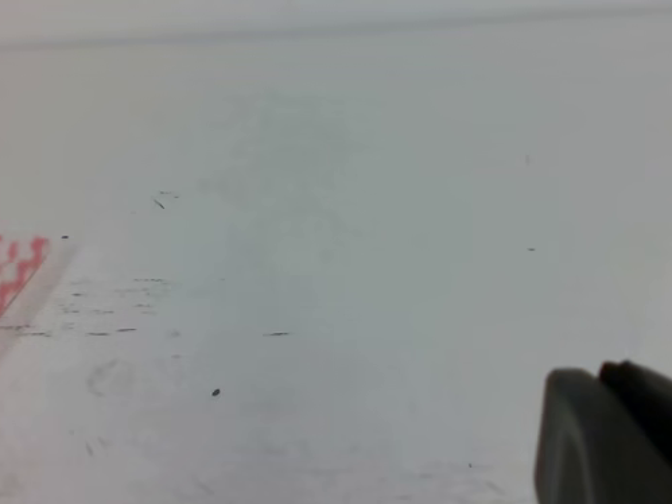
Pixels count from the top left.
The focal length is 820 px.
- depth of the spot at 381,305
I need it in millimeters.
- 389 millimeters.
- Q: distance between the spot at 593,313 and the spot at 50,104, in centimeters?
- Roughly 43.2 centimeters in a straight line.
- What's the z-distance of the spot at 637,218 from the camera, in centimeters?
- It's 43.7 centimeters away.
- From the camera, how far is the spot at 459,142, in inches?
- 20.4 inches or so.
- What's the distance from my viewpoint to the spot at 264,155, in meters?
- The spot at 264,155 sits about 0.523 meters away.
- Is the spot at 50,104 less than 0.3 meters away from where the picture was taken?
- No
